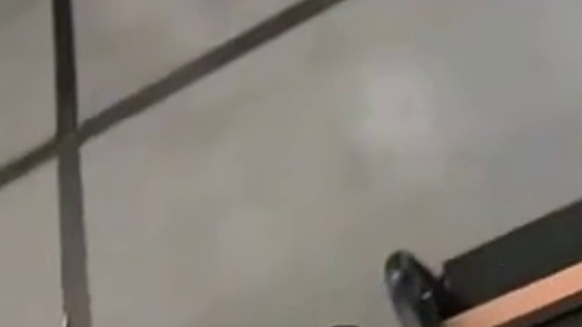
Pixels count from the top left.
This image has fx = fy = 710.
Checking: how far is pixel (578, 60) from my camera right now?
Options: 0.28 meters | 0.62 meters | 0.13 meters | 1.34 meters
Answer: 1.34 meters
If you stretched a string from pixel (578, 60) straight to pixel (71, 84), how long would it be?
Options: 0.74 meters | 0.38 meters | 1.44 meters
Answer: 1.44 meters
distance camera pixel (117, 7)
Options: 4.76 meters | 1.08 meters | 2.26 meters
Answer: 2.26 meters
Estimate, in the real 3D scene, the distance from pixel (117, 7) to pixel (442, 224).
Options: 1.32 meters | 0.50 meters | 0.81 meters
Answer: 1.32 meters
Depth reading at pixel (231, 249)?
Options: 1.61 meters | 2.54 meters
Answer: 1.61 meters
